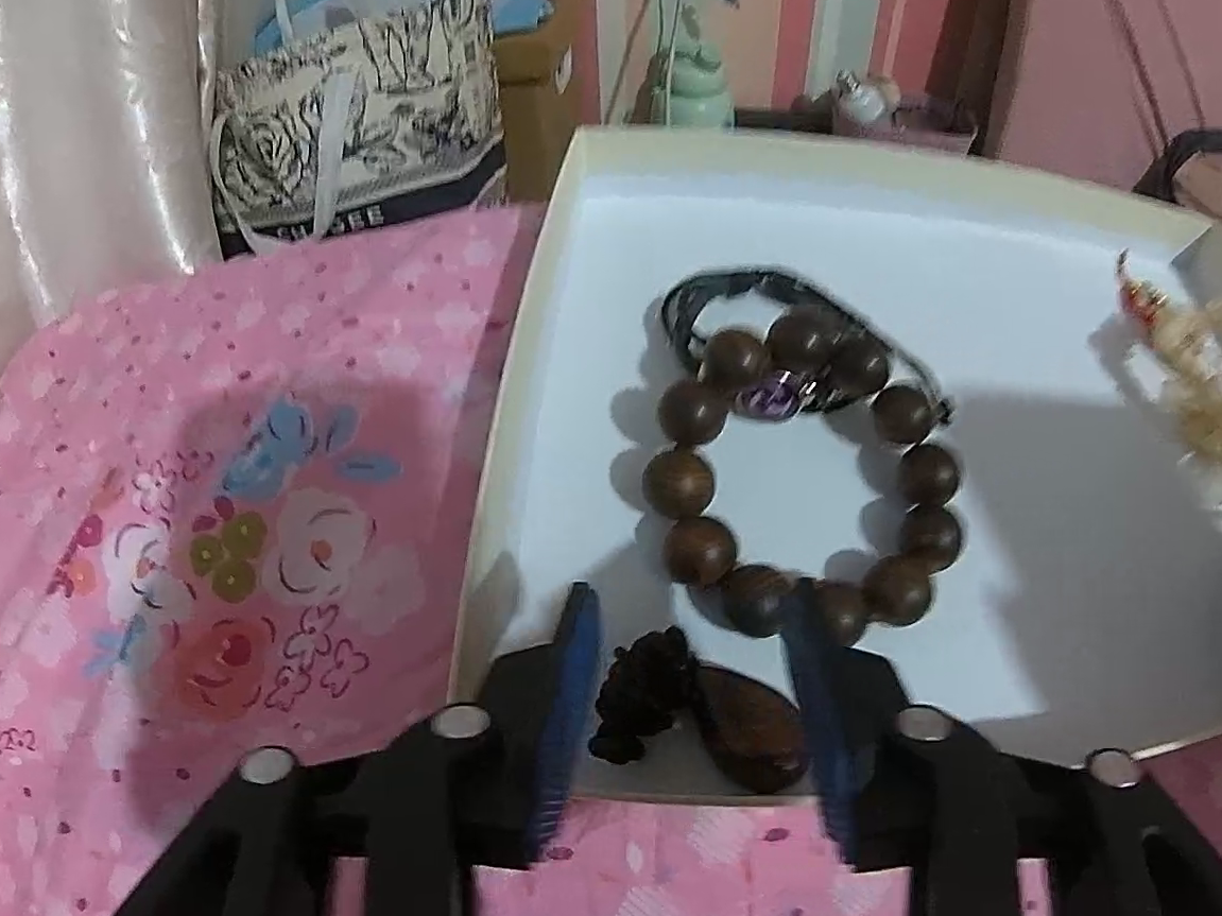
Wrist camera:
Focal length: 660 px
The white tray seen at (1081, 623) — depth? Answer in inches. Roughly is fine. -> roughly 7 inches
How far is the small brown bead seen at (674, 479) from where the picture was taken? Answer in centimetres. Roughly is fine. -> roughly 17 centimetres
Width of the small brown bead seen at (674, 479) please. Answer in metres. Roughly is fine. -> roughly 0.02 metres
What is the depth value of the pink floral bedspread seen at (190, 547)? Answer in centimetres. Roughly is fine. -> roughly 15 centimetres
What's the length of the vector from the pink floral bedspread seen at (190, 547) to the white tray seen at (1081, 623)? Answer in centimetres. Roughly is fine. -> roughly 26 centimetres
